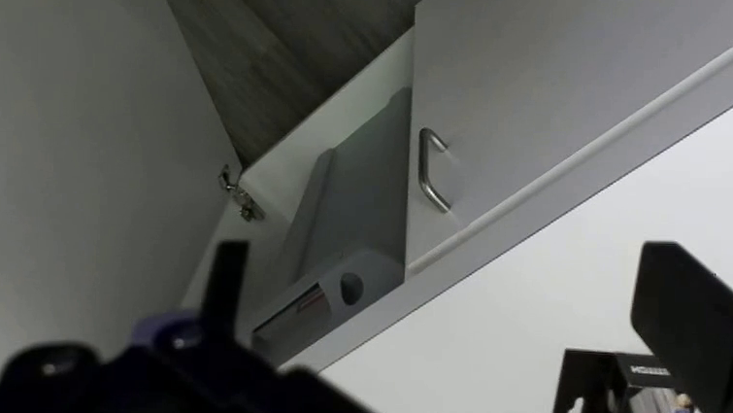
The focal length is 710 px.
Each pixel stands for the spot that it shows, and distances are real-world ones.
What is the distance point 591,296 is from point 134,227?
66.5cm

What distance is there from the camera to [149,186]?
101.3 cm

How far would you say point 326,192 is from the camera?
106.4cm

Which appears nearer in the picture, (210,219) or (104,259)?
(104,259)

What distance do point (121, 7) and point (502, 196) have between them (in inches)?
31.45

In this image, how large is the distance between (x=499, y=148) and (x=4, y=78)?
1.742 feet

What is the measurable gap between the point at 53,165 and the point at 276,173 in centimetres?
59.7

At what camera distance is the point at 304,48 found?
1.349 meters

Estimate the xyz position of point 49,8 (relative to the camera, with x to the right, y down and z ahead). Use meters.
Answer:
(-0.397, -0.248, 0.857)

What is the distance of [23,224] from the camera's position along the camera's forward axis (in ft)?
2.345

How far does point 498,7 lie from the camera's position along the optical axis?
83.0cm

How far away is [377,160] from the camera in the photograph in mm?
1002

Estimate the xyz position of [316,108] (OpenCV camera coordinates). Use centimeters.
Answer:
(-9.3, -18.2, 131.2)

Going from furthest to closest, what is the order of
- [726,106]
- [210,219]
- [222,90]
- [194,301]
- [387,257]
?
[222,90]
[210,219]
[194,301]
[387,257]
[726,106]

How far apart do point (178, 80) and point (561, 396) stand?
925mm

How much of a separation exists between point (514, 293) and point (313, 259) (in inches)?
17.72

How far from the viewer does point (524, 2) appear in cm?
77.1

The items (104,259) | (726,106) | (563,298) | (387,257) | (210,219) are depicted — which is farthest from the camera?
(210,219)

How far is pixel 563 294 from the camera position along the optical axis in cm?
46.0

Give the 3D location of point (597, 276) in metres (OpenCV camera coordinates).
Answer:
(0.141, 0.043, 0.451)

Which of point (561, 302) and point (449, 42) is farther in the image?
point (449, 42)

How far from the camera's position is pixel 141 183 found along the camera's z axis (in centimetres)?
99.4

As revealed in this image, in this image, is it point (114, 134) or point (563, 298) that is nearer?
point (563, 298)
